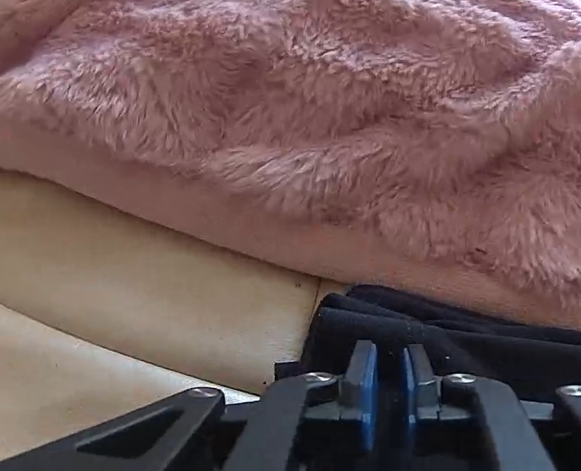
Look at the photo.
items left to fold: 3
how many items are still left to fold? There are 3 items left to fold.
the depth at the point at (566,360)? 18.0 centimetres
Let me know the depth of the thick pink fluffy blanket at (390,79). 24.9 centimetres
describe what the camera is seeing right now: A fluffy pink blanket lies over a cream leather-look surface, with folded black fabric below it and a dark gripper at the bottom edge.
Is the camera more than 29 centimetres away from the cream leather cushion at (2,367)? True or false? False
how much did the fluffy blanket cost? Can't tell from a photo.
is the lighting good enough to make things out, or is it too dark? Good enough, it's well lit.
